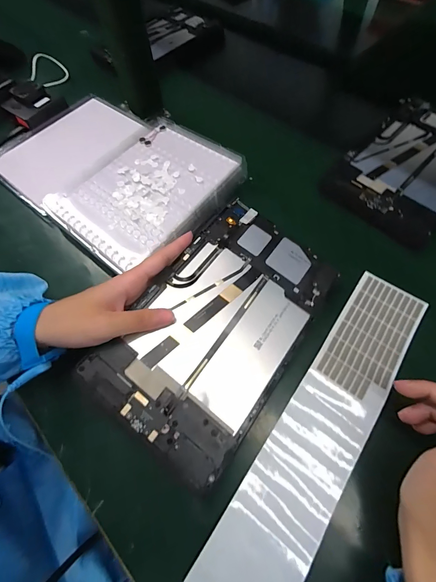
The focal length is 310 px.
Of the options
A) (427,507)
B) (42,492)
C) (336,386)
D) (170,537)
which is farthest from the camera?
(42,492)

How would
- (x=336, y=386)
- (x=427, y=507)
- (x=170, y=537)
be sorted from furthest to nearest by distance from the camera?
(x=336, y=386) → (x=170, y=537) → (x=427, y=507)

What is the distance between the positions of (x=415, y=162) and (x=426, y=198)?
0.067m

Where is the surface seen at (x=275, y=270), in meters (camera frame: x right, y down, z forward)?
(0.062, -0.025, 0.324)

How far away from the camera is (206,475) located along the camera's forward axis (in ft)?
0.865

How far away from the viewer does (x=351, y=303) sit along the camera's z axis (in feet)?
1.109

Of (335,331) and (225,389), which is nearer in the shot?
(225,389)

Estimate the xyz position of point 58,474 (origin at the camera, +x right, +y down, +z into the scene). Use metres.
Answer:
(-0.167, 0.188, 0.358)

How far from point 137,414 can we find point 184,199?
0.236 metres

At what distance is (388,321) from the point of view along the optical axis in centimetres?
32.8

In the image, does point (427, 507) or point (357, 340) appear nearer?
point (427, 507)

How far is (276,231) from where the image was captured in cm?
33.8

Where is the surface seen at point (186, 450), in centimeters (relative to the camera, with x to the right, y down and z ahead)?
(-2.5, 12.5, 26.9)

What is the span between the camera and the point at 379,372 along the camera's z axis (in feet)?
1.005

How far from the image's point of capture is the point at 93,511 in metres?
0.283

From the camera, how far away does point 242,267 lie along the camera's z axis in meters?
0.322

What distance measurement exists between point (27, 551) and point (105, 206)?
0.324m

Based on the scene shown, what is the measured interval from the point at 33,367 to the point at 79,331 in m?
0.053

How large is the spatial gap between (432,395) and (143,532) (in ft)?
0.826

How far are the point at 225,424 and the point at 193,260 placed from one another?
155mm

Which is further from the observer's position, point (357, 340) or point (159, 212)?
point (159, 212)

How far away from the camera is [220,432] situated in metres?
0.273

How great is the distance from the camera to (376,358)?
31.4 centimetres
